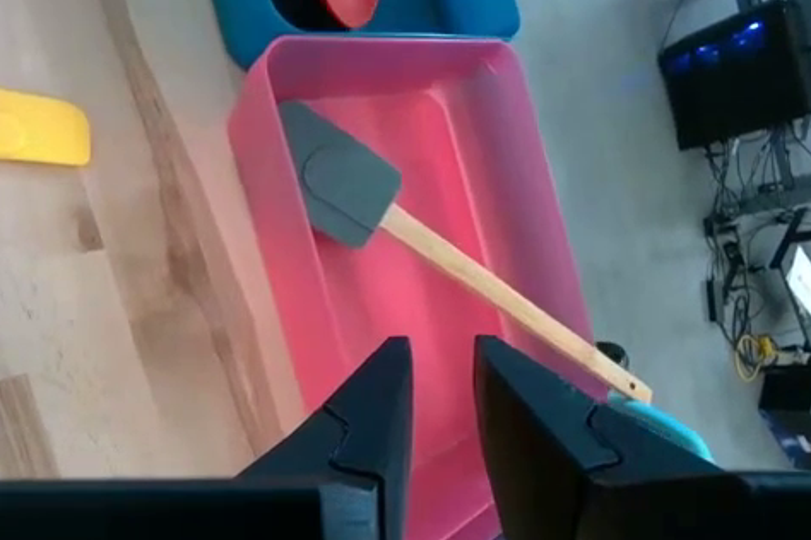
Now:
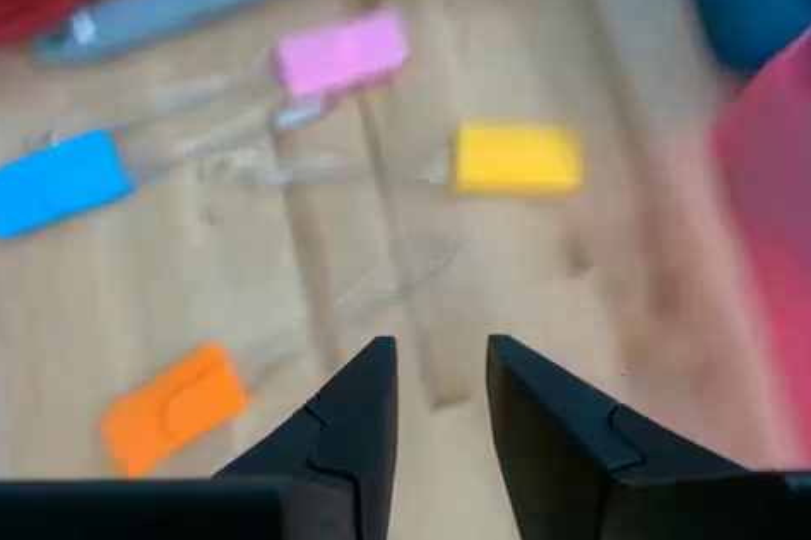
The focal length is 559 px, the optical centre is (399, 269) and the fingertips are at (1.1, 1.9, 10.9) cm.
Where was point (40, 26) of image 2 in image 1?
out of view
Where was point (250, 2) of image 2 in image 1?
out of view
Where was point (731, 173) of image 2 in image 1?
[240, 161]
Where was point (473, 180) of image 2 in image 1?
out of view
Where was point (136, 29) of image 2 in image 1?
out of view
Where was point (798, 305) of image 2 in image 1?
[295, 277]
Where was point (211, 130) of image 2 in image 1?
out of view
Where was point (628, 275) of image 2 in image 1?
[142, 251]
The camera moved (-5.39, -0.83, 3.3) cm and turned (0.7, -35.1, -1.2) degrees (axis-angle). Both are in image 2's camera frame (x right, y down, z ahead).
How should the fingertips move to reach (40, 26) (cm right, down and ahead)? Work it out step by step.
Match in image 1: out of view, so can't triangulate
Depth ≈ 25.1 cm
Right of the camera ≈ -16.4 cm
Down from the camera ≈ -11.1 cm
Offset = (right, down, depth) - fingertips = (-16.4, -11.1, 25.1) - (1.1, 1.9, 10.9) = (-17.5, -13.0, 14.2) cm
Would closing now pinch that exact spot? no
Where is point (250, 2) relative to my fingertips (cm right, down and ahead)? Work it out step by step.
Match in image 1: out of view, so can't triangulate
Depth ≈ 26.4 cm
Right of the camera = (x - centre x) · depth / focal length = (250 - 399) · 26.4 / 559 = -7.0 cm
Down from the camera = (y - centre y) · depth / focal length = (2 - 269) · 26.4 / 559 = -12.6 cm
Offset = (right, down, depth) - fingertips = (-7.0, -12.6, 26.4) - (1.1, 1.9, 10.9) = (-8.1, -14.5, 15.5) cm
Would closing now pinch that exact spot? no
